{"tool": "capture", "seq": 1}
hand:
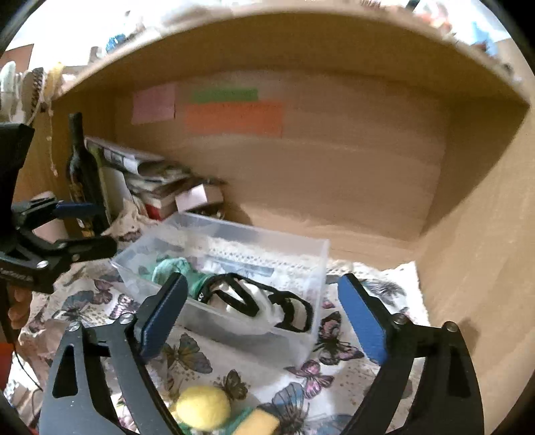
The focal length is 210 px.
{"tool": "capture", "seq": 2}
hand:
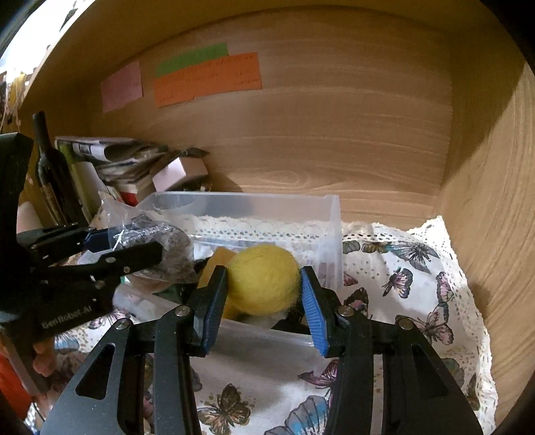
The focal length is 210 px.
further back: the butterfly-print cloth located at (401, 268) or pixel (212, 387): The butterfly-print cloth located at (401, 268).
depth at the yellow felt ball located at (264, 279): 10.6 cm.
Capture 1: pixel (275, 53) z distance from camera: 20.1 cm.
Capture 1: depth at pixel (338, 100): 26.5 cm.
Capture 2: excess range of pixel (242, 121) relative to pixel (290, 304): 16.8 cm.
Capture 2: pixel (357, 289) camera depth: 18.1 cm.
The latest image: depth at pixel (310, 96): 23.6 cm.
